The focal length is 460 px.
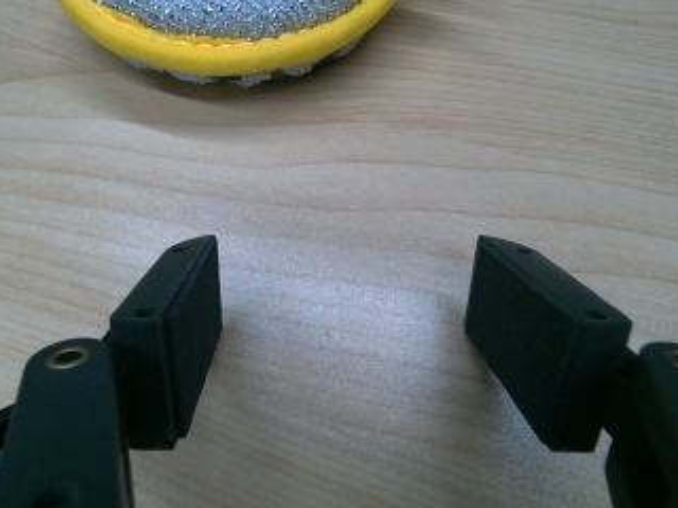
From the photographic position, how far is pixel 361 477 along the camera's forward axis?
0.095 meters

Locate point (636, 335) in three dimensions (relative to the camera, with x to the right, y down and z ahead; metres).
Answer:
(0.070, 0.019, 0.113)

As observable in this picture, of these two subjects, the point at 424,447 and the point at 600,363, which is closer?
the point at 600,363

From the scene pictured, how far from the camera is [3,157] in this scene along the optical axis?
12.8 cm

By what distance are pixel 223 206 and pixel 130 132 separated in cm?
4.1

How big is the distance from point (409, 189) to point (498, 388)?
0.184 feet

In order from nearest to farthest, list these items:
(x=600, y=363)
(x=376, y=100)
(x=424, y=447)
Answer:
(x=600, y=363)
(x=424, y=447)
(x=376, y=100)

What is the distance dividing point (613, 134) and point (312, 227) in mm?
96

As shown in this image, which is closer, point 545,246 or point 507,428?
point 507,428

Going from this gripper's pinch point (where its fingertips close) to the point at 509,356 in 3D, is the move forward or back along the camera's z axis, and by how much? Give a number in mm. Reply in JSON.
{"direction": "back", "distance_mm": 30}

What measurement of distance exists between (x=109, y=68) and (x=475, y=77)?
0.121 meters

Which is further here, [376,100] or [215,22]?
[376,100]

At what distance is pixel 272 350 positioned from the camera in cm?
10.6

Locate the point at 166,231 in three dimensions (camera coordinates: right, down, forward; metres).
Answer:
(-0.046, -0.006, 0.119)

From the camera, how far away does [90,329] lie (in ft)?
0.347

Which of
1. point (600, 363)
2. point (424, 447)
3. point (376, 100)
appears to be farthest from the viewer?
point (376, 100)

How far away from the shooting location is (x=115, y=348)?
0.064 metres

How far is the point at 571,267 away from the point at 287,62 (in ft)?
0.304

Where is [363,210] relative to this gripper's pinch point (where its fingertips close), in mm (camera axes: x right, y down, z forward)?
(6, -18, 13)

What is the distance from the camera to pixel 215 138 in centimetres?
13.5

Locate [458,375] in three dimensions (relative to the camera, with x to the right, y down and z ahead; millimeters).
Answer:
(27, 28, 106)

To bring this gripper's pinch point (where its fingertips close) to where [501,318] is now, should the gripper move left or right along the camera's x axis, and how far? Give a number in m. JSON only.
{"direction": "right", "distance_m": 0.028}

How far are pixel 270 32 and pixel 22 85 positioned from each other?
0.286ft

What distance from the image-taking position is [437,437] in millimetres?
100

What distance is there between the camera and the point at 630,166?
13.8cm

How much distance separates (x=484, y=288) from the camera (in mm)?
90

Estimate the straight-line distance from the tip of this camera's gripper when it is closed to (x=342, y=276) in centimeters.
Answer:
0.3
